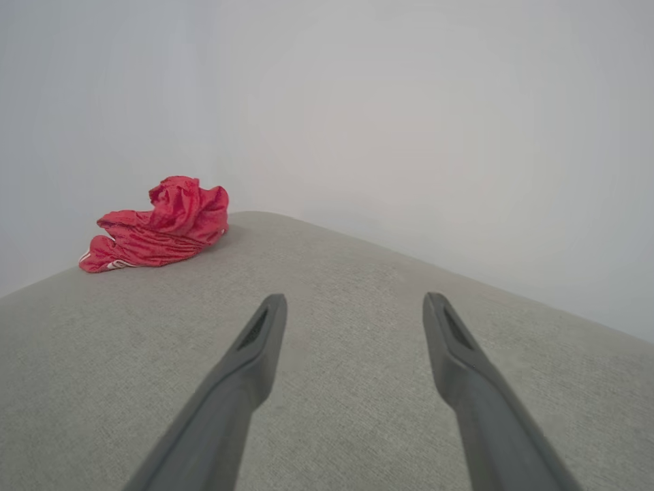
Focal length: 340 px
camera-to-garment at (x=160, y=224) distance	43.6 centimeters
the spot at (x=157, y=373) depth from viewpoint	30.0 centimeters
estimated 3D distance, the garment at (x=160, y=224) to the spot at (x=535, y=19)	54.0 centimeters
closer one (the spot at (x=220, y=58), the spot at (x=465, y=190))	The spot at (x=465, y=190)
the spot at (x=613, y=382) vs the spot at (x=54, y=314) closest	The spot at (x=613, y=382)
